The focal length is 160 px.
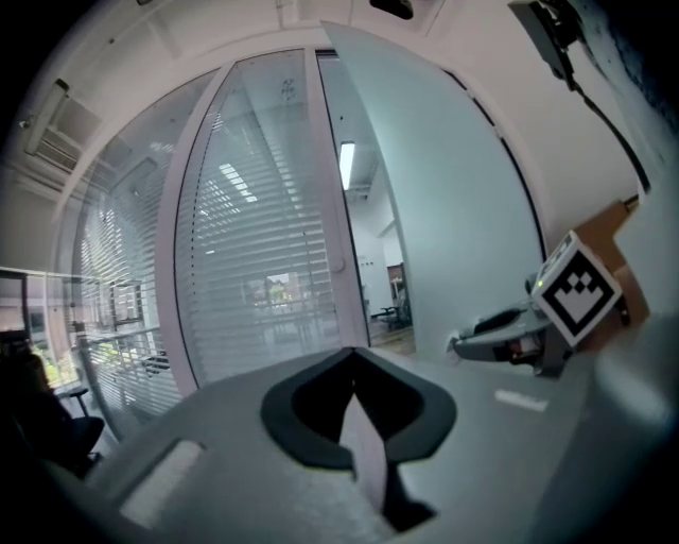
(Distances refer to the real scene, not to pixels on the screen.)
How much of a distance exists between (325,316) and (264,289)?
0.424 feet

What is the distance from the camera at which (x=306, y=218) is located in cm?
31.0

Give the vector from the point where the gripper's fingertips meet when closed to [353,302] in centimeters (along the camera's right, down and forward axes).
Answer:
(0.7, 1.0, 19.1)

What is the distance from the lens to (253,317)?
0.28m

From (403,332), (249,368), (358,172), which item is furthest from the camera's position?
(358,172)

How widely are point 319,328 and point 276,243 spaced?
18.8 centimetres

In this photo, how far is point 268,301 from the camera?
0.29 meters

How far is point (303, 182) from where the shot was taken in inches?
12.40

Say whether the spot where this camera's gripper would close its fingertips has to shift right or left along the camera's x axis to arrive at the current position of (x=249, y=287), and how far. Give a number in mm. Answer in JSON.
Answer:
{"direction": "left", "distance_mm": 199}

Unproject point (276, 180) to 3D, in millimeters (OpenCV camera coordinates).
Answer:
(-154, -198, 310)

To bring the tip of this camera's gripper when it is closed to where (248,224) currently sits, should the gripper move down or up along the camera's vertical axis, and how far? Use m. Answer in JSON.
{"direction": "up", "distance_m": 0.147}

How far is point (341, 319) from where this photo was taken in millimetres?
297

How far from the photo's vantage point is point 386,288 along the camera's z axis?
370.4cm

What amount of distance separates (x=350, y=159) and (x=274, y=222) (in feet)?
7.47

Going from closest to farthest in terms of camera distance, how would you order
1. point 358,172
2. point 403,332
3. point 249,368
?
1. point 249,368
2. point 403,332
3. point 358,172

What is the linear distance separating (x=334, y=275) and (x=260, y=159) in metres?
0.33

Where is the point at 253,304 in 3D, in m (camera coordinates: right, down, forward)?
(-0.183, 0.069, 0.285)

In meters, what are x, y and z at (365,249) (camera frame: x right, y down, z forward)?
(0.470, -0.485, 3.791)

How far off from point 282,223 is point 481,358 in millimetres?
380

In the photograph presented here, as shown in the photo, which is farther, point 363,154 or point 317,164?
point 363,154

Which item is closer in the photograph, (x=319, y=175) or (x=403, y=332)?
(x=319, y=175)

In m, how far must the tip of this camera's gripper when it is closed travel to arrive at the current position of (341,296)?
0.19

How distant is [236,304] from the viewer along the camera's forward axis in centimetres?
28.1

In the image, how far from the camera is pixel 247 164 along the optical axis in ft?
1.00

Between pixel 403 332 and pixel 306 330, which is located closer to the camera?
pixel 306 330

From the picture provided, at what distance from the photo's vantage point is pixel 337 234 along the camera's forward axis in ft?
1.02

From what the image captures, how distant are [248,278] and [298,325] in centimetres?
13.6
